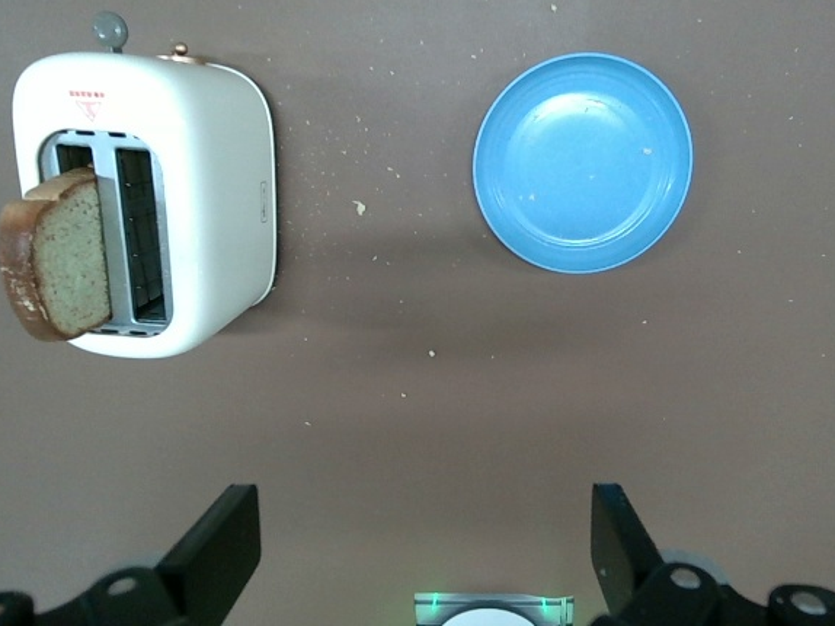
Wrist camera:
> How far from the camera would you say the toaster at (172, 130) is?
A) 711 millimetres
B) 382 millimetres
B) 382 millimetres
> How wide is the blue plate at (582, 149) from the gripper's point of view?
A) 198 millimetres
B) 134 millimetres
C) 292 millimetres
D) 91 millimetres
A) 198 millimetres
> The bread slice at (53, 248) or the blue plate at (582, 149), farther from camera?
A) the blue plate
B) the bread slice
A) the blue plate
